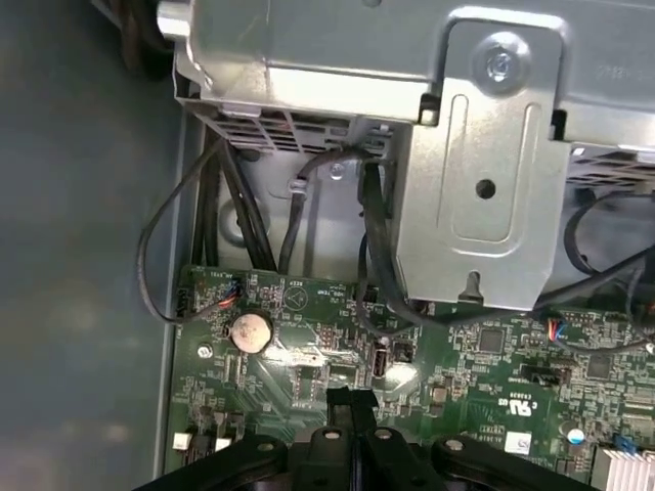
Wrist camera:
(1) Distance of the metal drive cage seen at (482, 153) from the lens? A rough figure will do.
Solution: Somewhere near 0.12 m.
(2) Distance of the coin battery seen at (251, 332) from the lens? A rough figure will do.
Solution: Somewhere near 0.21 m.
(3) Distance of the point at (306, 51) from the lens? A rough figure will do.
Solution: Somewhere near 0.12 m.
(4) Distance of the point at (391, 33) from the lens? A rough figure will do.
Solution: Somewhere near 0.12 m.
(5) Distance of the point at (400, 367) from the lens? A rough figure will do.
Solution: Somewhere near 0.21 m.
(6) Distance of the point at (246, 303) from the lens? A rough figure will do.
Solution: Somewhere near 0.21 m.
